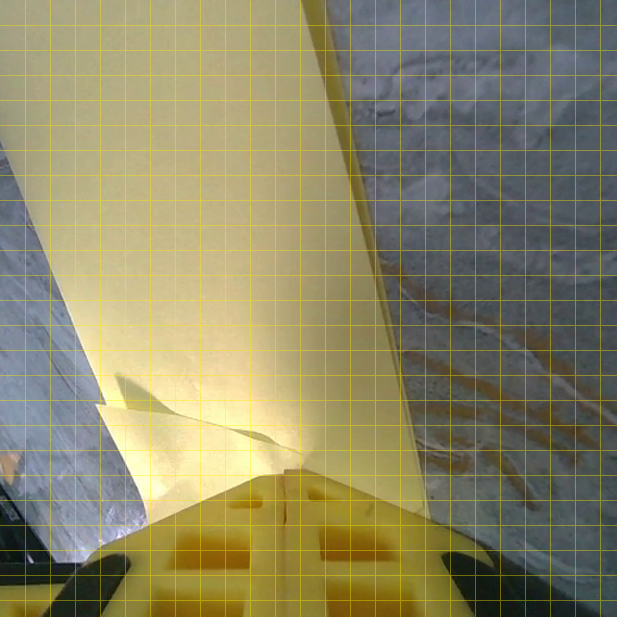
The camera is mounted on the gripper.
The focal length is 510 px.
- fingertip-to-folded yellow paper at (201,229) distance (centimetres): 5.1
